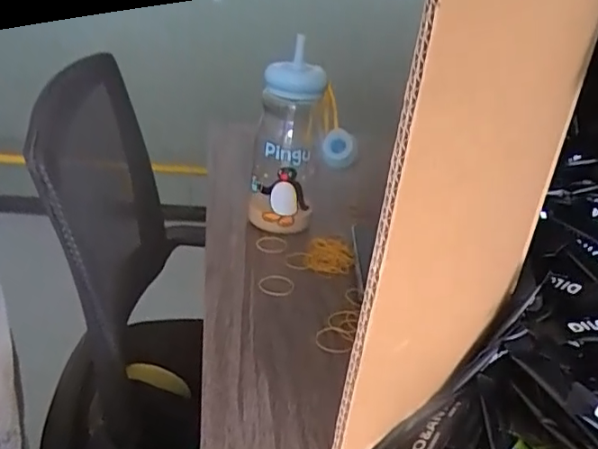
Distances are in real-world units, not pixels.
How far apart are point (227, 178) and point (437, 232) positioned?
1.465ft

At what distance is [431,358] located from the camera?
0.520 metres

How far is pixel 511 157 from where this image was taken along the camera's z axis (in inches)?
12.49

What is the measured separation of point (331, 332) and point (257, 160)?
0.742 feet

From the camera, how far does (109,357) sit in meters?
0.540

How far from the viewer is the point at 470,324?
474 mm

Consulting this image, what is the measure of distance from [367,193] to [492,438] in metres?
0.376

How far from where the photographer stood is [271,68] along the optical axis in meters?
0.614

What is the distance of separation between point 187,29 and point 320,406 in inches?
23.74

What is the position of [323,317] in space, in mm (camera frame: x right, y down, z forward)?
(23, 87, 521)

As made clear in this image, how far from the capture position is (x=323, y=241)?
638mm

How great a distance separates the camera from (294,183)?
2.051 ft

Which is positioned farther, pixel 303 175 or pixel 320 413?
pixel 303 175

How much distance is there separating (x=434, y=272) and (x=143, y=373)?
0.513 meters

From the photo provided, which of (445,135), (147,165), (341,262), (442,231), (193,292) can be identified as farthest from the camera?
(193,292)

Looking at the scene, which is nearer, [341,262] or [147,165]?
[341,262]

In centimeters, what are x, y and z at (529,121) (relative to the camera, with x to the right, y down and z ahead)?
(12.5, -5.6, 30.5)

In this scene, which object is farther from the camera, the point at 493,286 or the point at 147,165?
the point at 147,165

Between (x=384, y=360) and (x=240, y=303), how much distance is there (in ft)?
0.500

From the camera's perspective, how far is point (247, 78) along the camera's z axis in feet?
2.214

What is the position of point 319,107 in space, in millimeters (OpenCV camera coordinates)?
(22, -129, 619)

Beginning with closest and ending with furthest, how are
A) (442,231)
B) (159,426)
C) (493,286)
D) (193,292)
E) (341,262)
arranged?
(442,231)
(493,286)
(341,262)
(159,426)
(193,292)

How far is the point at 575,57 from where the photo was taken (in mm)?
375
